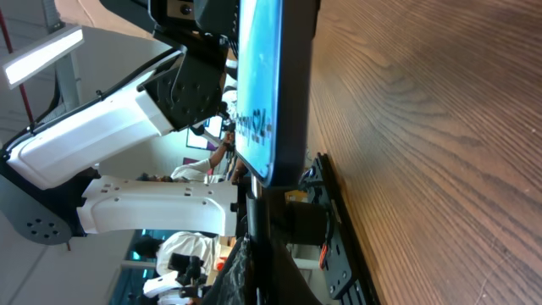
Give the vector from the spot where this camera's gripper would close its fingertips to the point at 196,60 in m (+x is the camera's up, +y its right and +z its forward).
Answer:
(0.113, -0.061, 0.140)

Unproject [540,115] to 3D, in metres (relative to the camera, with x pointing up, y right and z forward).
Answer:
(0.024, 0.184, 0.185)

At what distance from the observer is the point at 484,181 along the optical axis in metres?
0.213

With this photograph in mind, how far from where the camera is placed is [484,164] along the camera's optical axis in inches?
8.48

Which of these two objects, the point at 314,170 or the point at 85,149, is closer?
the point at 85,149

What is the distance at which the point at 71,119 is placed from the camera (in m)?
0.277

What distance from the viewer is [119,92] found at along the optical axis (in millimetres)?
266

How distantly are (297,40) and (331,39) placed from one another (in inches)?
23.11

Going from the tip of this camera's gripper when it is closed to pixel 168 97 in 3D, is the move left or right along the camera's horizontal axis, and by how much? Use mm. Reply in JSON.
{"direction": "left", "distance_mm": 93}

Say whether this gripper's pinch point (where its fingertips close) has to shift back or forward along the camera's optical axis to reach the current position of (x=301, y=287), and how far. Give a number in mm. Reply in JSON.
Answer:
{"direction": "back", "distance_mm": 34}

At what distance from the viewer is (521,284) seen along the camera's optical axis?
0.589 ft

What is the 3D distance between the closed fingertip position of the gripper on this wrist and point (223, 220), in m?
0.271

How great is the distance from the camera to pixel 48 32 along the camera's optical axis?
2.714m

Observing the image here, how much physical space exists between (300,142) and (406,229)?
280mm

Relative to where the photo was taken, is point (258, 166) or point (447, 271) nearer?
point (258, 166)

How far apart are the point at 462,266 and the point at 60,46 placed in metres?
3.322

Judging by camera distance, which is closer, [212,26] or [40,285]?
[212,26]

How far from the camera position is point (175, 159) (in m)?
3.973

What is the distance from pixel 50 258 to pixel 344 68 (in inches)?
166.45

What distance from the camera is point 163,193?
1.145 ft

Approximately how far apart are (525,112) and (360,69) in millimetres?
269

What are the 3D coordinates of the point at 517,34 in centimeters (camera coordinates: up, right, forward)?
(9.0, 19.1, 20.9)

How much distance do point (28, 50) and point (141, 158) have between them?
185.4cm

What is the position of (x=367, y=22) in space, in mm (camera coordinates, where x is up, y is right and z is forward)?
(208, 159, 441)

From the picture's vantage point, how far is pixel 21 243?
3190 mm

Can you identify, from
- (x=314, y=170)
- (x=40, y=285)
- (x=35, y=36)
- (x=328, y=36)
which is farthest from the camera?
(x=40, y=285)

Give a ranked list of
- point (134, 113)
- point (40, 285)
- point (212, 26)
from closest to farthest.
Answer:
point (212, 26) < point (134, 113) < point (40, 285)
